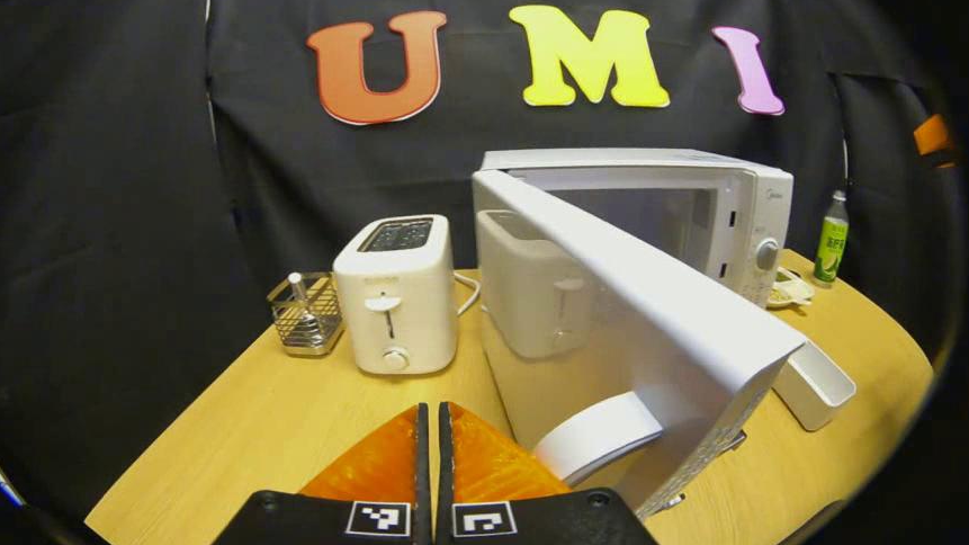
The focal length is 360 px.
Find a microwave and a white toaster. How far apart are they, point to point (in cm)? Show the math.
Microwave: pixel (698, 202), depth ~ 37.5 cm
White toaster: pixel (393, 267), depth ~ 33.4 cm
Difference across the image ~ 38.6 cm
Depth difference = 37.5 - 33.4 = 4.1 cm
Total distance = sqrt(difference across the image**2 + depth difference**2) = sqrt(38.6**2 + 4.1**2) = 38.8 cm
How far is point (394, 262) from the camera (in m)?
0.34
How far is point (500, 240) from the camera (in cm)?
26.9
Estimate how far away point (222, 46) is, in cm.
56.8
